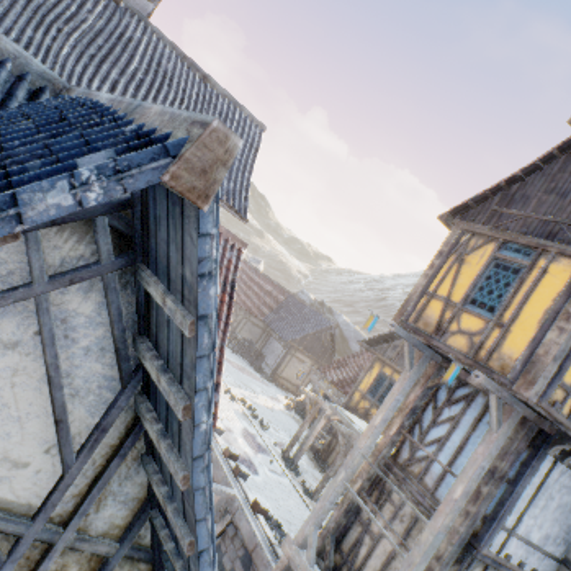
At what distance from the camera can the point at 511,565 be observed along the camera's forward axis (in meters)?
12.5

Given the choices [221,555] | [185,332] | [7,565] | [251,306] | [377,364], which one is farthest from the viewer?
[251,306]

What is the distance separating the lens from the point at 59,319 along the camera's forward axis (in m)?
2.81

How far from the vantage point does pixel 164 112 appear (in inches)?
91.9

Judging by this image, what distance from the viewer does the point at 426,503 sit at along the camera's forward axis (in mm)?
12969

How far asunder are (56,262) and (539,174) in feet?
42.1

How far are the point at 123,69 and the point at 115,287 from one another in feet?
38.0

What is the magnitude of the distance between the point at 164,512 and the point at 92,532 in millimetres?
487

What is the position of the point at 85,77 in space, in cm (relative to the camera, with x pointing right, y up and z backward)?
(-473, 491, -1131)

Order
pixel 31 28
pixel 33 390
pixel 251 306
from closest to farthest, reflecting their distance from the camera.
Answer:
pixel 33 390, pixel 31 28, pixel 251 306

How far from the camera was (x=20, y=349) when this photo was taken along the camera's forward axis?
2.75 m

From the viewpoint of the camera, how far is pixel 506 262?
40.5 ft

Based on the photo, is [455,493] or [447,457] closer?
[455,493]

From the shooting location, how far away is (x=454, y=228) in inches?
553

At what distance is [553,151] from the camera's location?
12652mm

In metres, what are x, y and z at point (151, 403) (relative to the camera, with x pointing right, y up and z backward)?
(-0.81, -0.67, -3.15)

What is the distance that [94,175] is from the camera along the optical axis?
1.81 metres

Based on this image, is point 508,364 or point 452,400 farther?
point 452,400

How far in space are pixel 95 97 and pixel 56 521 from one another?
2731mm

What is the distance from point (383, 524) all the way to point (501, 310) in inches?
234

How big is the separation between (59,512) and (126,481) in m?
0.42

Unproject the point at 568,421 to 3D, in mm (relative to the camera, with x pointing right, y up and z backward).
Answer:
(5206, -2408, -11099)
